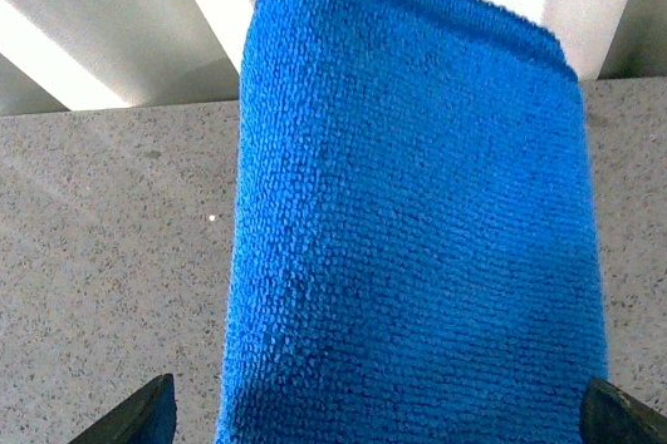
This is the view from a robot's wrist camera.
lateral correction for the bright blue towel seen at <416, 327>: Right
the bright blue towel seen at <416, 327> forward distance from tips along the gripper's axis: 1.4 centimeters
